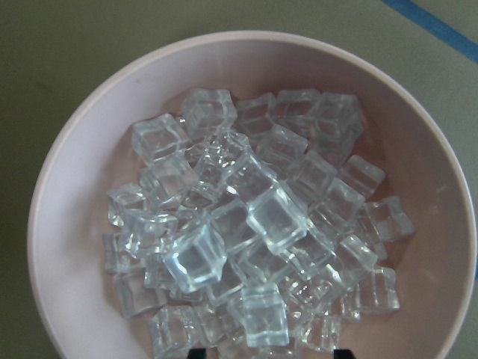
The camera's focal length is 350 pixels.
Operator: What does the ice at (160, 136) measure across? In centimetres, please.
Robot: ~2.9 centimeters.
